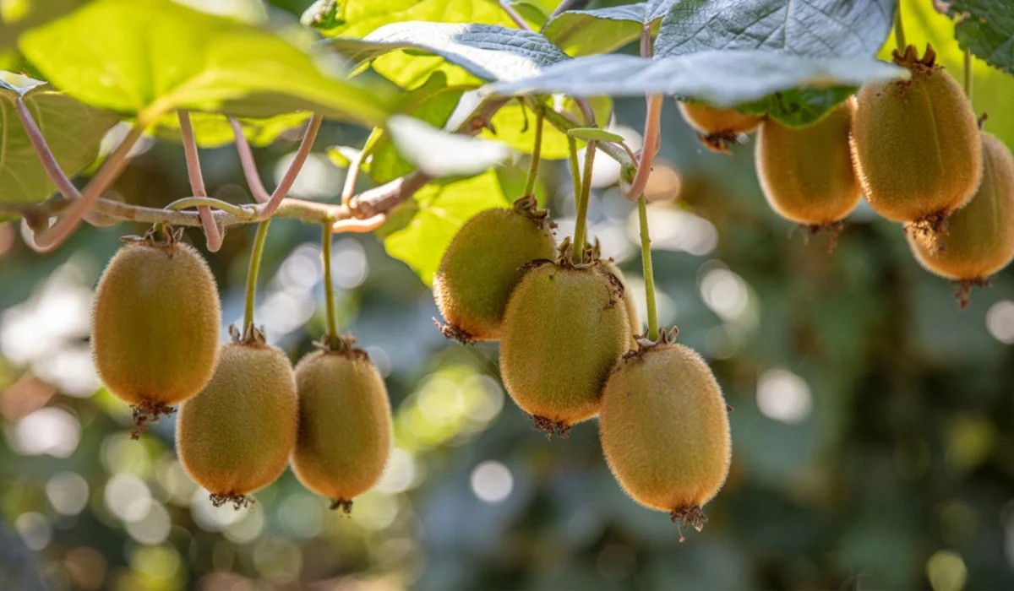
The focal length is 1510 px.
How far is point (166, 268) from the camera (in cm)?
58.3
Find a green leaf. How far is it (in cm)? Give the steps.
Pixel: (458, 48)
Opposite edges: (324, 41), (566, 56)
Size in the image = sqrt((566 - 324)^2 + (56 - 41)^2) = 242 px
Real size: about 9.0 cm
Depth = focal length * real size / size in the image = 1510 * 9.0 / 242 = 56.2 cm
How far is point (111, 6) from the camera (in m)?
0.460
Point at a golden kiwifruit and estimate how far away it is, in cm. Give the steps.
Pixel: (666, 430)
Opposite edges: (650, 347), (686, 523)
Size in the image = sqrt((686 - 650)^2 + (523 - 347)^2) = 180 px
Real size: about 6.9 cm
Depth = focal length * real size / size in the image = 1510 * 6.9 / 180 = 57.9 cm
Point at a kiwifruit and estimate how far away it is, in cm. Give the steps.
Pixel: (154, 326)
Opposite edges: (136, 435), (166, 232)
Size in the image = sqrt((166 - 136)^2 + (435 - 232)^2) = 205 px
Real size: about 7.8 cm
Depth = focal length * real size / size in the image = 1510 * 7.8 / 205 = 57.5 cm
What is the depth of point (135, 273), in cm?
57.8
